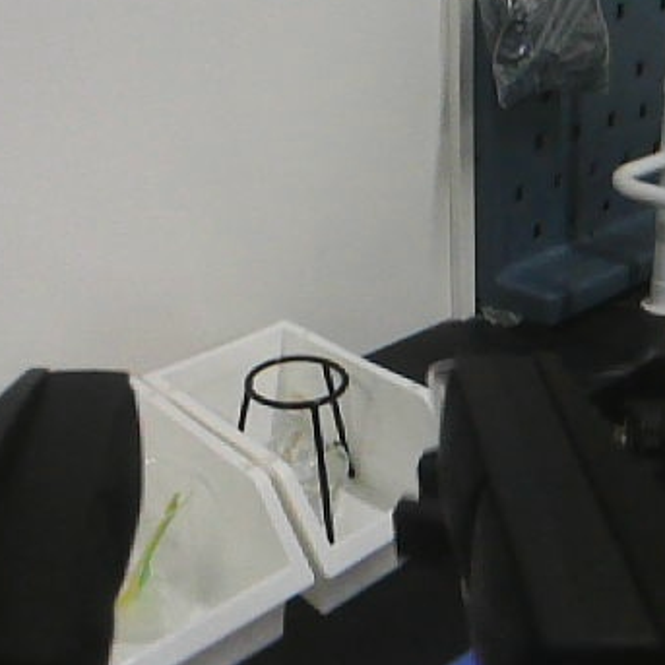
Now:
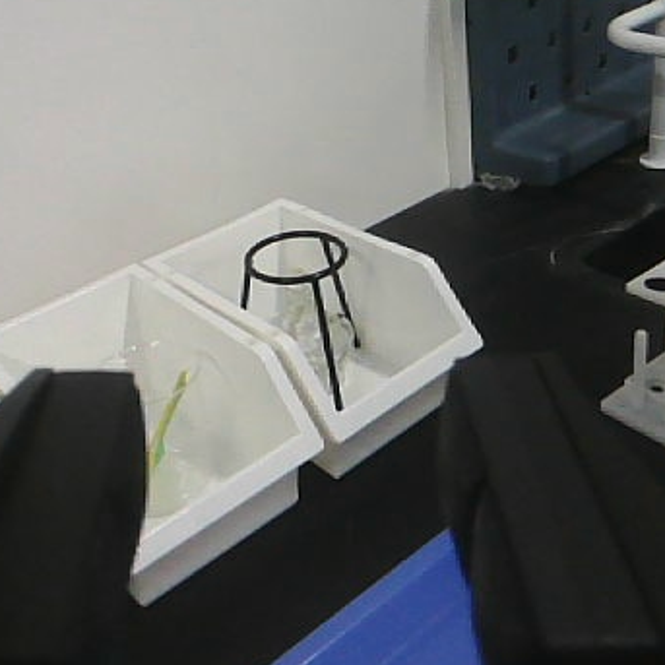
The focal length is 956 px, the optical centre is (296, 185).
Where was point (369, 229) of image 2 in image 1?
[369, 356]
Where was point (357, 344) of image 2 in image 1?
[352, 474]
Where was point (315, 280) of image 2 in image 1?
[314, 406]
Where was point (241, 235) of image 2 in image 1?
[242, 355]
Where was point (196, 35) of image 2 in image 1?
[214, 157]
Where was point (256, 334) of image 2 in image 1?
[252, 459]
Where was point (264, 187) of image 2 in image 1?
[269, 308]
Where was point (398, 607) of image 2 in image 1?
out of view
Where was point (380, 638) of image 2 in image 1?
out of view
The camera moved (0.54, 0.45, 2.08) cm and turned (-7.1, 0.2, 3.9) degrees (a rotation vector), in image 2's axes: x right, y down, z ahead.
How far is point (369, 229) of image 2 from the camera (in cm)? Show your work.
Same point in image 1: (369, 356)
Lens distortion: small
Corrected for the turn = (369, 356) rotated by (7.1, -0.2, -3.9) degrees = (372, 231)
Disparity in x = 372 - 369 = 3 px, too small to triangulate
Depth ≈ 105.4 cm
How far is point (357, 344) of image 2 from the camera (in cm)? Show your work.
Same point in image 1: (352, 474)
Lens distortion: small
Corrected for the turn = (352, 474) rotated by (7.1, -0.2, -3.9) degrees = (362, 345)
Disparity in x = 362 - 357 = 5 px, too small to triangulate
Depth ≈ 83.9 cm
